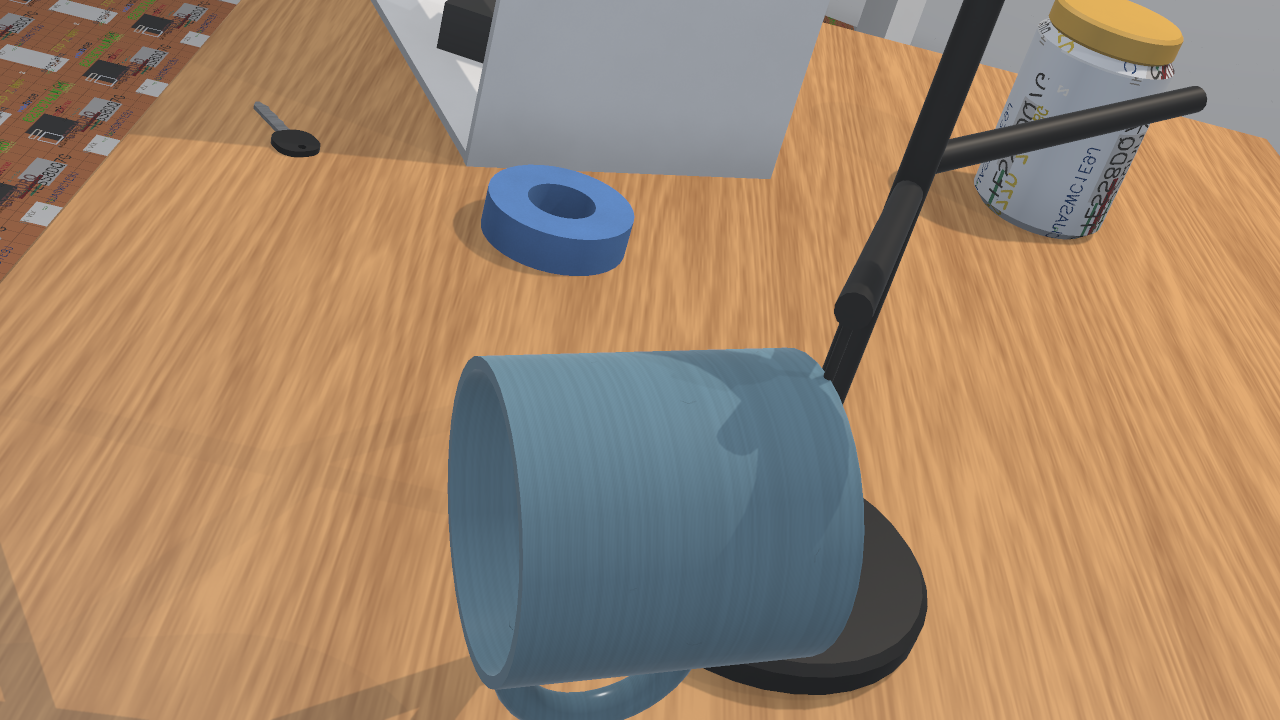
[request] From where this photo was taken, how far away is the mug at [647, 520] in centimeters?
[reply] 30.1 centimeters
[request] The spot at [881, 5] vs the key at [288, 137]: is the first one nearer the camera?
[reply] No
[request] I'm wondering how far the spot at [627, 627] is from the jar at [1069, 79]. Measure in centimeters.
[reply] 55.2 centimeters
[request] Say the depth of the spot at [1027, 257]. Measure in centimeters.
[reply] 78.2 centimeters
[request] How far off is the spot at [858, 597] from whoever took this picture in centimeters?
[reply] 48.4 centimeters
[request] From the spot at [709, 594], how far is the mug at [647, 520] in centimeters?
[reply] 2.3 centimeters
